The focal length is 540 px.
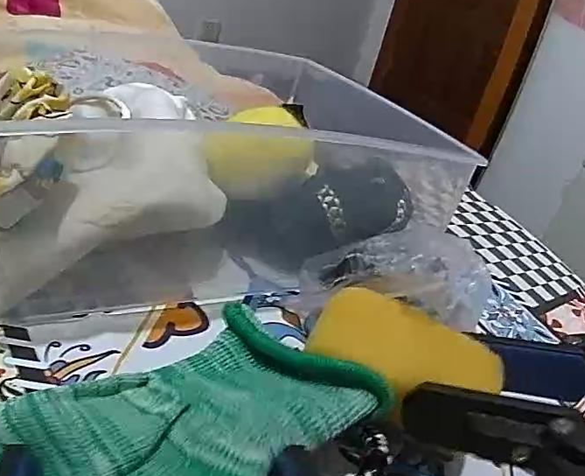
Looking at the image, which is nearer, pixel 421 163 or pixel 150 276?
pixel 150 276

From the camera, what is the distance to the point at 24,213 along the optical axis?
0.469ft

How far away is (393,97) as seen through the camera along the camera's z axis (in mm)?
2379

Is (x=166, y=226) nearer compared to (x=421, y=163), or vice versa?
(x=166, y=226)

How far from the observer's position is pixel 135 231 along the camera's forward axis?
171 mm

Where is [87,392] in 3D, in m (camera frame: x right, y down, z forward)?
(-0.049, 0.037, 0.119)

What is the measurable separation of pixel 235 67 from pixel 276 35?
6.265 ft

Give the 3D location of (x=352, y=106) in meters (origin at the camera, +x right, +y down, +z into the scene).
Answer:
(0.040, -0.081, 0.327)

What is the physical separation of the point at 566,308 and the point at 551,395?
0.662 ft

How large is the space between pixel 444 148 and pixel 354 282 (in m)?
0.118

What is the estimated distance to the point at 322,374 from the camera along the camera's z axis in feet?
0.476

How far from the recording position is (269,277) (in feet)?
0.729

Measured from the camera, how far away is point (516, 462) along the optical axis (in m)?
0.126

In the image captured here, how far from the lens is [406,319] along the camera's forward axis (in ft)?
0.542

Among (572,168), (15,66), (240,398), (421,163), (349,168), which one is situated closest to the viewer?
(240,398)

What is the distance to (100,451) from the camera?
0.104m

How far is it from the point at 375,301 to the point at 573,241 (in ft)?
2.690

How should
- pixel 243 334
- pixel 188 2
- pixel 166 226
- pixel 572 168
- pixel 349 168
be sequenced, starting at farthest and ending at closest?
pixel 188 2 > pixel 572 168 > pixel 349 168 > pixel 166 226 > pixel 243 334

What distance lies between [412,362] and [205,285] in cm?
8.8

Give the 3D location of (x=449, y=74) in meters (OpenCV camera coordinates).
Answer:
(0.681, -0.686, 2.127)

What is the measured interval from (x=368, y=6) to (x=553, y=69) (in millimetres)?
1277

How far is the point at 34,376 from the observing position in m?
0.150

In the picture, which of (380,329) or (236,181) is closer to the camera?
(380,329)
